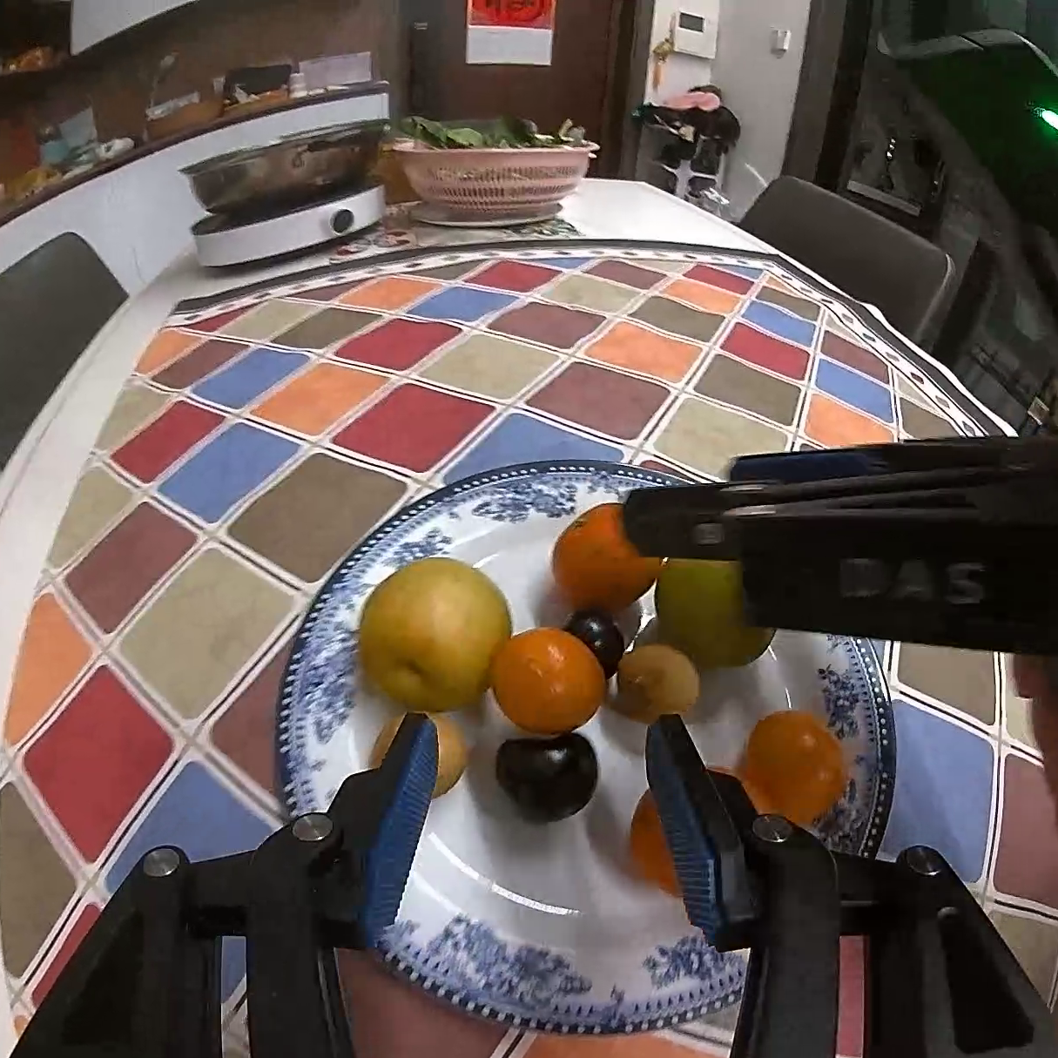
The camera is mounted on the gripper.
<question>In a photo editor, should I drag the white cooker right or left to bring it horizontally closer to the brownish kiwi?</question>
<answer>right</answer>
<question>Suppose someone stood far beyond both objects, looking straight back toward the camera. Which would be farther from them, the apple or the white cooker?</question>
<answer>the apple</answer>
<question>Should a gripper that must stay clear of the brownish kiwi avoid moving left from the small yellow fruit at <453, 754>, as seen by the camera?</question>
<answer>no</answer>
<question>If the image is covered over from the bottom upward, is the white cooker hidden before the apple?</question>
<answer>no</answer>
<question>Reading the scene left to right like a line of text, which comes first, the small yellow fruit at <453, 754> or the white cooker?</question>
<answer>the white cooker</answer>
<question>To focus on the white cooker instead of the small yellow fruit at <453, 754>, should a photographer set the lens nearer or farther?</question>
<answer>farther</answer>
